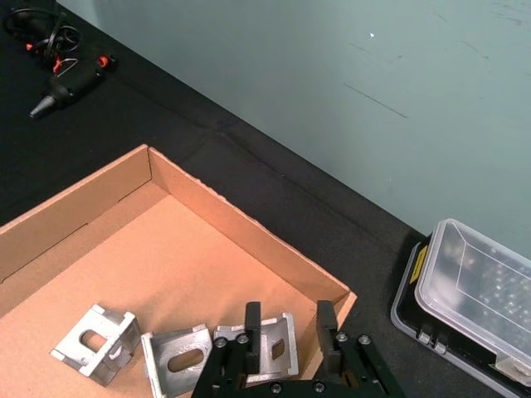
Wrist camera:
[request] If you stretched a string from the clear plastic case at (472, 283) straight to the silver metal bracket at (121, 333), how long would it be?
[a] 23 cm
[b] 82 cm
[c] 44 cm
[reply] a
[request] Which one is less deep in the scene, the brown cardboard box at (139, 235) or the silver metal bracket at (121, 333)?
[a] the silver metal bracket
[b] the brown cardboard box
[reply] a
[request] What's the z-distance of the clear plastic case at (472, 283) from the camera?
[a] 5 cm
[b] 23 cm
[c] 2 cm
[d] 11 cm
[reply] b
